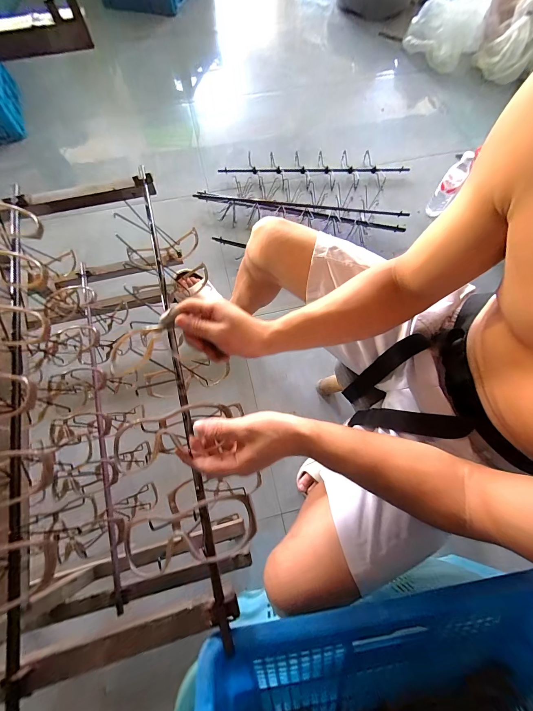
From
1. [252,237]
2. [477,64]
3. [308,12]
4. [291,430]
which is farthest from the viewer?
[308,12]

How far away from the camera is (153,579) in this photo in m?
0.496

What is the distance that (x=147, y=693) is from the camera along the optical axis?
0.572 meters

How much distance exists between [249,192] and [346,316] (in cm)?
81.4

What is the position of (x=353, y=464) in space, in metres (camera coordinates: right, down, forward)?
(0.094, 0.119, 0.312)

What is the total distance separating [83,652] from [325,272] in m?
0.562

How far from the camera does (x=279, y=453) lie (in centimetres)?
30.8

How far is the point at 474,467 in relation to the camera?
12.44 inches

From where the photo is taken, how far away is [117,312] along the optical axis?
0.720 metres

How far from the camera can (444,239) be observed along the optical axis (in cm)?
29.4

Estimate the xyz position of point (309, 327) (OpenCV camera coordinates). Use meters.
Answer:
(0.056, -0.036, 0.369)

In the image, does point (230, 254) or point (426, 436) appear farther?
point (230, 254)

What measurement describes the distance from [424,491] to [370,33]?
2.087 m

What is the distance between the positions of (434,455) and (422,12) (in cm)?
190.9

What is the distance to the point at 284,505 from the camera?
2.299 feet

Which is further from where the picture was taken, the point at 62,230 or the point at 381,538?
the point at 62,230

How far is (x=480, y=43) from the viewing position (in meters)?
1.247

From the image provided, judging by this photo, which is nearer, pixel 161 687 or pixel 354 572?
pixel 354 572

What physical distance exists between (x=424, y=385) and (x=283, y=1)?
229.7 cm

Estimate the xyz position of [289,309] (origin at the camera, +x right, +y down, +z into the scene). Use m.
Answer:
(0.070, -0.143, 0.890)

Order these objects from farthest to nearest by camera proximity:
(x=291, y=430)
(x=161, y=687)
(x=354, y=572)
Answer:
1. (x=161, y=687)
2. (x=354, y=572)
3. (x=291, y=430)

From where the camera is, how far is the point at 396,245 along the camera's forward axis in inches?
36.96

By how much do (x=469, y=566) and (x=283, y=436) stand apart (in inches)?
12.13
